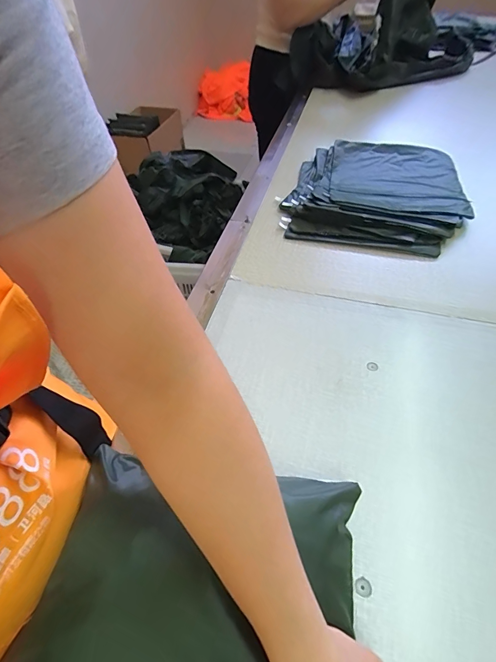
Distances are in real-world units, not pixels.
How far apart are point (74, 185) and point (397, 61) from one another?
1.308 meters

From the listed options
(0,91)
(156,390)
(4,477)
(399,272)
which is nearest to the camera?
(0,91)

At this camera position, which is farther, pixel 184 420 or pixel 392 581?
pixel 392 581

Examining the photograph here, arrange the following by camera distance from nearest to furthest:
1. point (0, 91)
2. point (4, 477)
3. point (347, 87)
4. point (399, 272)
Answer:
point (0, 91) < point (4, 477) < point (399, 272) < point (347, 87)

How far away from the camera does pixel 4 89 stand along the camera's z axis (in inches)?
5.25

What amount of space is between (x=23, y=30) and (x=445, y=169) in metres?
0.835

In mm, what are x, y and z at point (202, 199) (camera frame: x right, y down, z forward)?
(-180, -526, 1393)

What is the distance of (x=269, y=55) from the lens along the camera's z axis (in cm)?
115.1

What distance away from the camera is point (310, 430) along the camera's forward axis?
0.405 metres

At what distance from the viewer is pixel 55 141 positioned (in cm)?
15.0

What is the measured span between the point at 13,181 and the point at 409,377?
0.443 metres

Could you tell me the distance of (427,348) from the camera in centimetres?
47.4

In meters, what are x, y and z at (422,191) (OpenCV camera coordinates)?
(0.352, -0.280, 0.704)

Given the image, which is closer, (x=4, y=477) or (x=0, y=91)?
(x=0, y=91)

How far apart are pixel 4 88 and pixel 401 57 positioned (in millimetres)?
1310

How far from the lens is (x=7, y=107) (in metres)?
0.136

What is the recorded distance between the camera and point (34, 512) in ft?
0.880

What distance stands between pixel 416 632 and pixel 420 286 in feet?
1.427

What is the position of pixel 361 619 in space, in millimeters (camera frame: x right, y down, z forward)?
(96, 244, 295)

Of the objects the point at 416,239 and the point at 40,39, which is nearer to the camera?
the point at 40,39

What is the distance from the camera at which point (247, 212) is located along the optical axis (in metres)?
0.681

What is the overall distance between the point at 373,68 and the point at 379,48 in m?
0.094

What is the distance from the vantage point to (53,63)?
0.145 m
